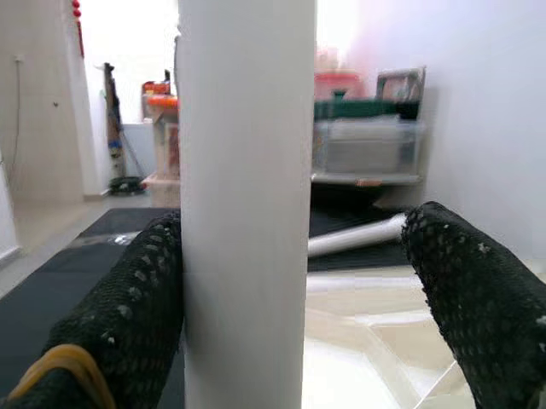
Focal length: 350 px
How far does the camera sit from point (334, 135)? The camera is 80.7 cm from point (334, 135).
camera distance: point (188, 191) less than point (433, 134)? yes
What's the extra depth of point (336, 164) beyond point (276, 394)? Looks like 74.1 cm.
